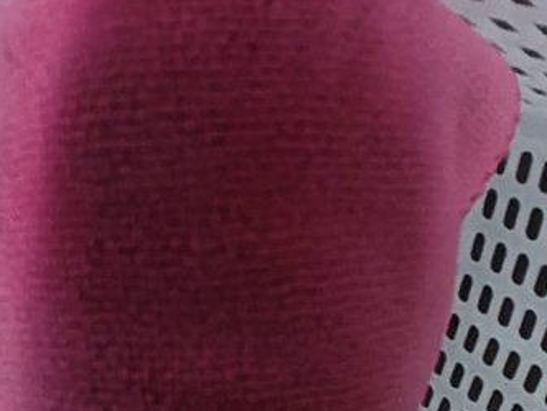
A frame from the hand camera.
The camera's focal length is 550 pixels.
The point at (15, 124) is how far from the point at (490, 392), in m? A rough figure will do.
0.18
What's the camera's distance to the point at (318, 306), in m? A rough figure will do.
0.05
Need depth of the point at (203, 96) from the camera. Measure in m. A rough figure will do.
0.05
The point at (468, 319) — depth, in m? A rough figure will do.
0.19
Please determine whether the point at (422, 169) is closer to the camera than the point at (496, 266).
yep
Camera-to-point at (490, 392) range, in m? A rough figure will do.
0.18
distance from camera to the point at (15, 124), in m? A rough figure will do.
0.05
